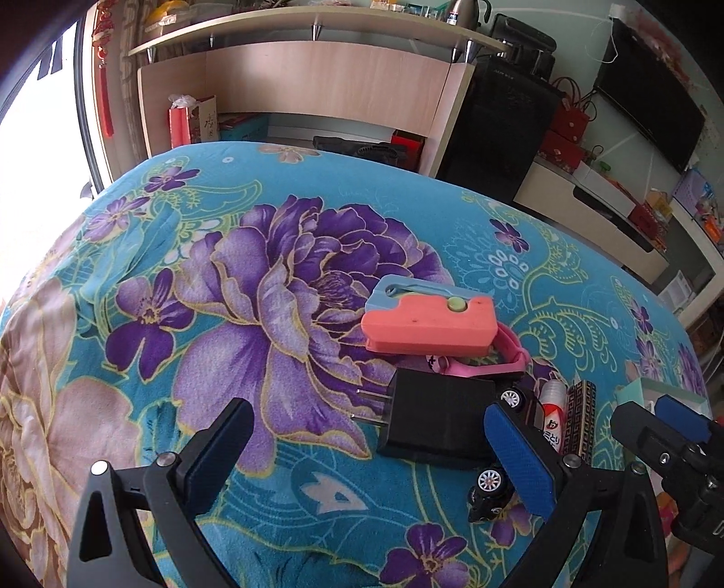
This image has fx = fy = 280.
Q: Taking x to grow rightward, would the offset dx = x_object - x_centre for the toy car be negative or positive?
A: Positive.
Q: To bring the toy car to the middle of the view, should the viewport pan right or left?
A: Right.
